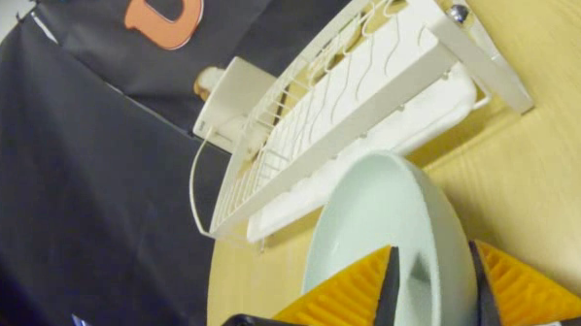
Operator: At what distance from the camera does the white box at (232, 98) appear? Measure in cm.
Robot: The camera is 63.4 centimetres from the white box at (232, 98).
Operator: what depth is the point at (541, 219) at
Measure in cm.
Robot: The point at (541, 219) sits about 11.3 centimetres away.
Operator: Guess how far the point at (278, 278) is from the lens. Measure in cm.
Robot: 38.5 centimetres, roughly.
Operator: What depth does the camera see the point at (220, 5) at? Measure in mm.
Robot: Maybe 786 millimetres.
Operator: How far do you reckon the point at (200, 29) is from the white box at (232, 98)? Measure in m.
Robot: Best guess: 0.415 metres.
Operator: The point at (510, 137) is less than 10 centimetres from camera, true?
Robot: No
